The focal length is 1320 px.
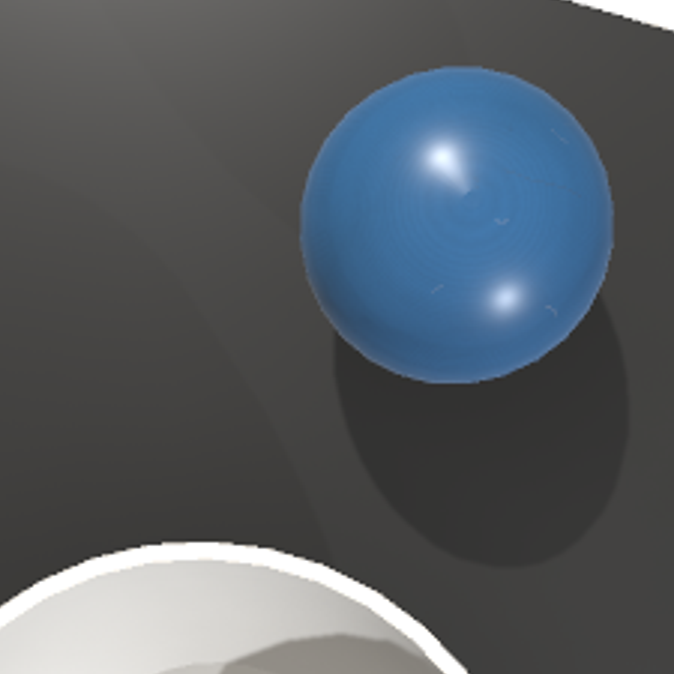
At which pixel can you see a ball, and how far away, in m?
[456,226], 0.218 m

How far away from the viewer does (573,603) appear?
10.58 inches

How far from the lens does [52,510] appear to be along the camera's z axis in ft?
0.88

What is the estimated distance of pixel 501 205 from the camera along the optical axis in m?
0.22

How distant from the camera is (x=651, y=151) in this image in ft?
0.91

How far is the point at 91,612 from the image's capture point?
0.25 metres

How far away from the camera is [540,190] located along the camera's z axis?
221mm

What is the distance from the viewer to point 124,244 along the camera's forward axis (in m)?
0.27
